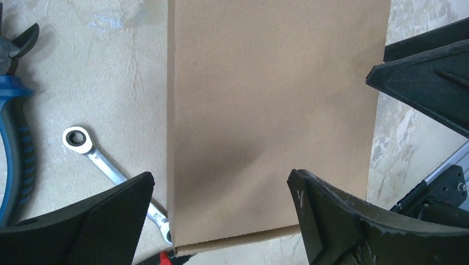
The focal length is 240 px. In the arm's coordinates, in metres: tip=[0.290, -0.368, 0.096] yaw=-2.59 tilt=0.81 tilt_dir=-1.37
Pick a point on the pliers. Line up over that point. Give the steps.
Pliers: at (15, 93)
Spot straight below the gripper: (216, 166)
Error right in the picture ≈ -0.124 m
Error up in the picture ≈ 0.048 m
Picture right, in the arm's axes = (cos(yaw), sin(yaw)) = (cos(-2.59), sin(-2.59)) = (-0.852, -0.524)
Picture up, in the arm's axes = (-sin(yaw), cos(yaw)) = (0.524, -0.852)
Move = error right × picture right + error up × picture up = -0.124 × (-0.852, -0.524) + 0.048 × (0.524, -0.852) = (0.131, 0.024) m
Goal = tip + move = (0.290, -0.368) + (0.131, 0.024) = (0.421, -0.344) m
Distance to move = √(0.131² + 0.024²) = 0.133 m
Lined up already (within 0.02 m)? 0.133 ≥ 0.02, so no
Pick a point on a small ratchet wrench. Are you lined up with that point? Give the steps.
Small ratchet wrench: at (77, 141)
Spot straight below the gripper: (216, 166)
Error right in the picture ≈ -0.098 m
Error up in the picture ≈ 0.013 m
Picture right, in the arm's axes = (cos(yaw), sin(yaw)) = (cos(-2.59), sin(-2.59)) = (-0.852, -0.524)
Picture up, in the arm's axes = (-sin(yaw), cos(yaw)) = (0.524, -0.852)
Move = error right × picture right + error up × picture up = -0.098 × (-0.852, -0.524) + 0.013 × (0.524, -0.852) = (0.090, 0.040) m
Goal = tip + move = (0.290, -0.368) + (0.090, 0.040) = (0.380, -0.328) m
Distance to move = √(0.090² + 0.040²) = 0.098 m
Lined up (within 0.02 m)? 0.098 ≥ 0.02, so no
